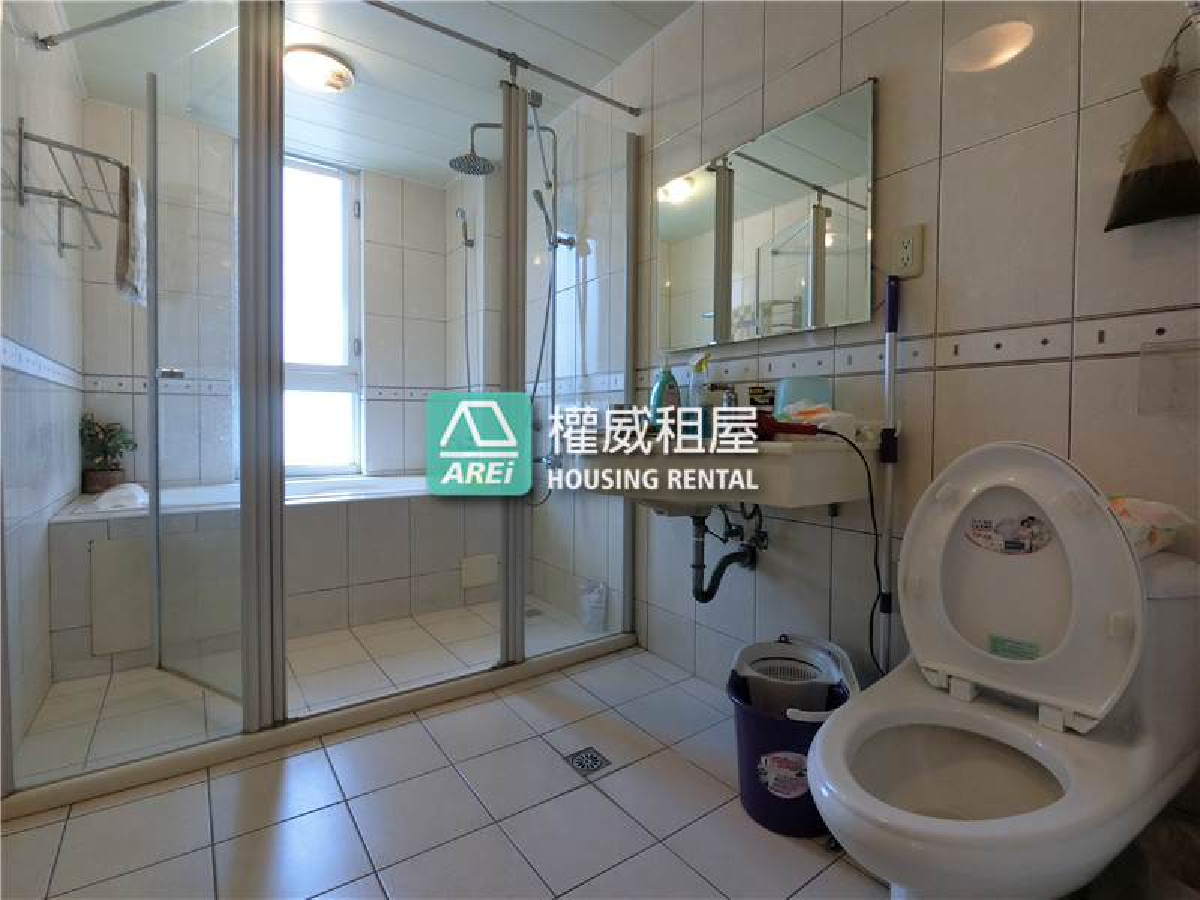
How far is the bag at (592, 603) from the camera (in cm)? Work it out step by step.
Opposite edges: (595, 581), (590, 633)
Real size ~ 22.0 cm
Apparent size = sqrt((595 - 590)**2 + (633 - 581)**2) = 52 px
Focal length ~ 550 px
Depth = focal length * real size / apparent size = 550 * 22.0 / 52 = 232.7 cm
